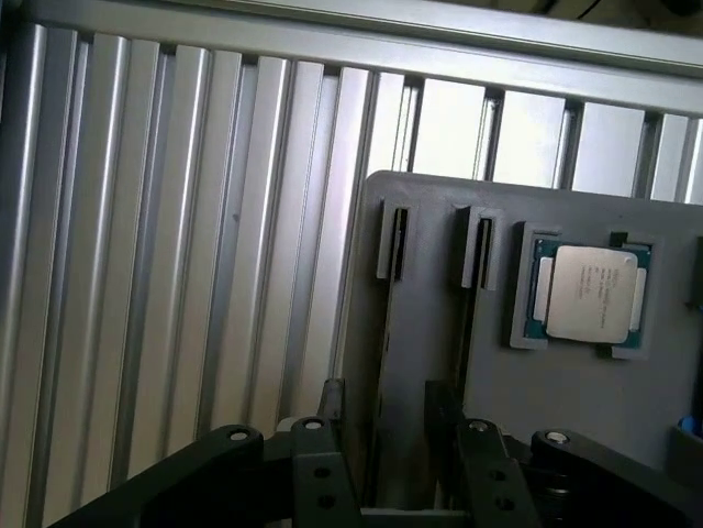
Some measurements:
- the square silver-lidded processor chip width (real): 3.8 cm
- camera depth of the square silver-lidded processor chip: 19.2 cm
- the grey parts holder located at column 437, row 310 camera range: 20.6 cm
